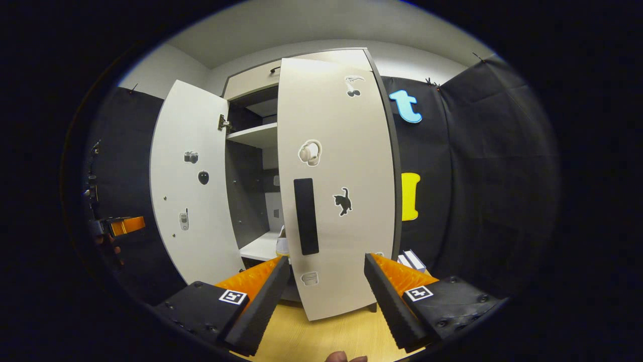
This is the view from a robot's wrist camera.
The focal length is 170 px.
Q: Compare the spot at pixel (218, 269) with the spot at pixel (259, 189): which one is closer to the camera?
A: the spot at pixel (218, 269)
Q: Compare the spot at pixel (249, 146) with the spot at pixel (443, 141): which one is closer to the camera?
A: the spot at pixel (249, 146)
Q: Compare the spot at pixel (298, 241) with the spot at pixel (227, 145): which one is closer to the camera?
A: the spot at pixel (298, 241)
Q: Based on this photo, what's the distance between the spot at pixel (389, 203) and the spot at pixel (443, 141)?
A: approx. 88.1 centimetres
